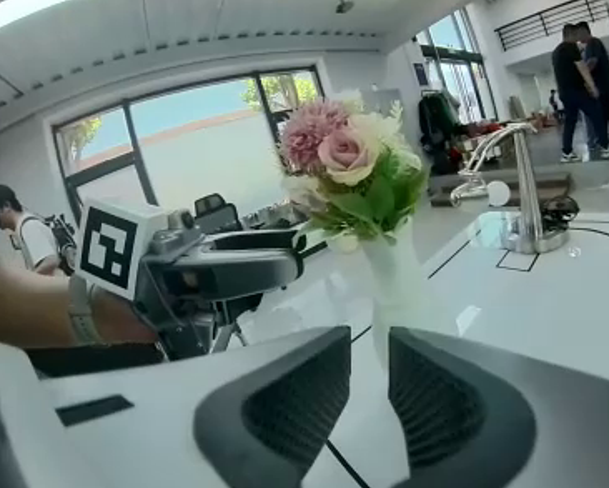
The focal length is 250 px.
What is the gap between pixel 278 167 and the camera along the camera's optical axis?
3399 millimetres

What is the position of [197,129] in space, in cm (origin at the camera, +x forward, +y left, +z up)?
(294.9, 139.0, 136.8)

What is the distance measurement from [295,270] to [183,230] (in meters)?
0.110

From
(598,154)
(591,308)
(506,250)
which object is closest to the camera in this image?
(591,308)

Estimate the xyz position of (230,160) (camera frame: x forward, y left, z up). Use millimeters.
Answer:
(3158, 975, 1032)

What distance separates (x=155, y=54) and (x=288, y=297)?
9.851 feet

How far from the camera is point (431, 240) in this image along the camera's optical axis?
2343 millimetres

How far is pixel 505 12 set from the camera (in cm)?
356.1

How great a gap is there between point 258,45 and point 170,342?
11.719ft

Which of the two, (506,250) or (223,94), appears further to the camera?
(223,94)

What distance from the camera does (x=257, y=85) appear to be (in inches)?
121.17

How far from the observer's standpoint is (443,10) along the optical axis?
207.0cm

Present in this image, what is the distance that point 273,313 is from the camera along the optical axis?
228.2cm

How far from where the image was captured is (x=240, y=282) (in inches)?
7.90

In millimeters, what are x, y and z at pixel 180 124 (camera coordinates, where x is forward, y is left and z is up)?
(2864, 1583, 1396)

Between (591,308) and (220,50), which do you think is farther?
(220,50)

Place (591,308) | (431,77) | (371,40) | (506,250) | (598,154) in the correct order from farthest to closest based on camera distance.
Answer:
(431,77)
(371,40)
(598,154)
(506,250)
(591,308)

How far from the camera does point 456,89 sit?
4137 millimetres

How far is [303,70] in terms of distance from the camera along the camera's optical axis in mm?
3270

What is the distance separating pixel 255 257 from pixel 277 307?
226.5cm

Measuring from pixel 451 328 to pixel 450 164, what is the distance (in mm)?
3933

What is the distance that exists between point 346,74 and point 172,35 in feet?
7.862

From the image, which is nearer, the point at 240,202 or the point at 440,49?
the point at 240,202
